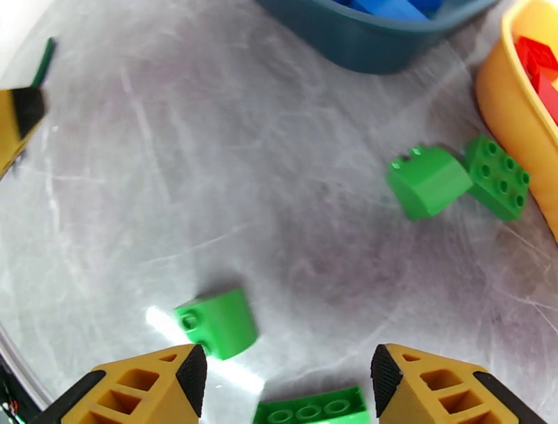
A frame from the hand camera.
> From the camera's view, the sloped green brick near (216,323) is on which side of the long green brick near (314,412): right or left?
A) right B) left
B) left
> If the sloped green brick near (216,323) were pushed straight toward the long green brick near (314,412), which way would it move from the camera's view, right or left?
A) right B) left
A) right
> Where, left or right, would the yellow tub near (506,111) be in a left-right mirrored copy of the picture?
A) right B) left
B) left
